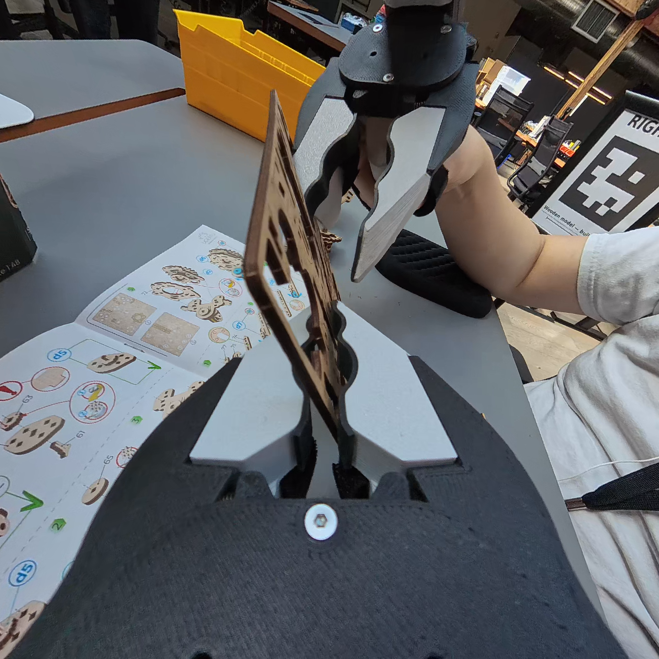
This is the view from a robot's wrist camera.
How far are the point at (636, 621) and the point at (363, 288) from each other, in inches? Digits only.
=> 14.6
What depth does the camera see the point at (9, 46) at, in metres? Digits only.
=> 0.361
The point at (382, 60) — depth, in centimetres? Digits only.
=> 15.9
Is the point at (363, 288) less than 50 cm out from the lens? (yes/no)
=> Yes.
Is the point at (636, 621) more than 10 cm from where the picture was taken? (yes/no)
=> Yes.
